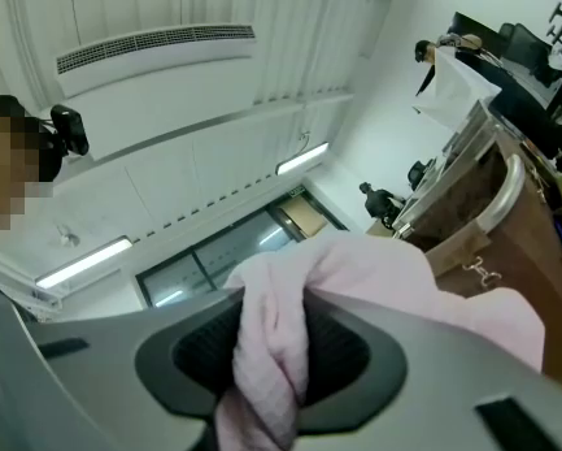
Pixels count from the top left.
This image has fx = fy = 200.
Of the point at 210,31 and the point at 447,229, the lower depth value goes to the point at 447,229.
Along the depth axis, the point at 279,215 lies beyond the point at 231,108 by 220 cm.
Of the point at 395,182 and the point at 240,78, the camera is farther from the point at 395,182.
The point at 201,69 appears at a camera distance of 107 cm.
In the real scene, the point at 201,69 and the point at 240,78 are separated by 38 cm, point to point.
